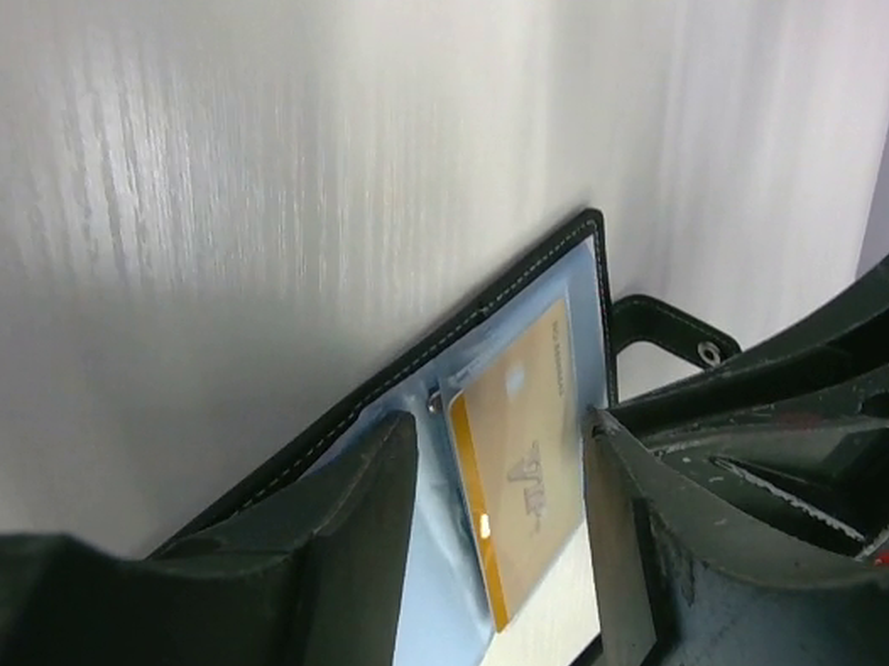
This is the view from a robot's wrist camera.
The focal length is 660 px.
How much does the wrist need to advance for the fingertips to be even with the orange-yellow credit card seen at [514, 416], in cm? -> I'd say 1.7 centimeters.
